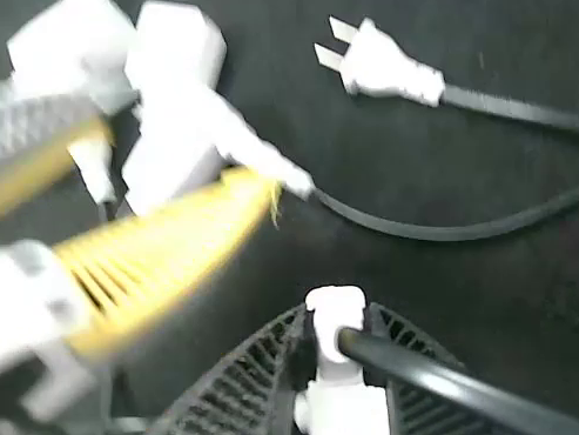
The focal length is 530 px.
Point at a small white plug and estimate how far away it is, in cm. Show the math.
Location: (375, 67)
Edges: (361, 92), (396, 43)
Size in the image = sqrt((396 - 361)**2 + (92 - 43)**2) = 60 px
Physical size ~ 2.3 cm
Depth = focal length * physical size / size in the image = 530 * 2.3 / 60 = 20.3 cm
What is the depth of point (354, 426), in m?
0.12
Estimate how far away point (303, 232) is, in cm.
21.6
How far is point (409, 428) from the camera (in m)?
0.09
